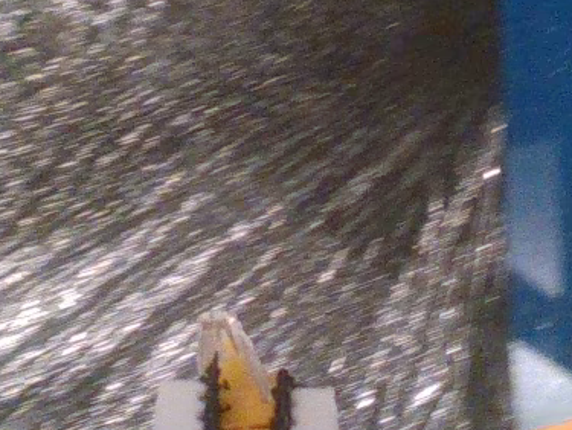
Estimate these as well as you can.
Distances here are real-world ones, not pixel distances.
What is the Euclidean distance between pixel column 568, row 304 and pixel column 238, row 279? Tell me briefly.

151 millimetres

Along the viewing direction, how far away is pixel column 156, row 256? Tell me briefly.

Depth: 285 millimetres.

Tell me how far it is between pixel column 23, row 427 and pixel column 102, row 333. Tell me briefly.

Looks like 37 millimetres.

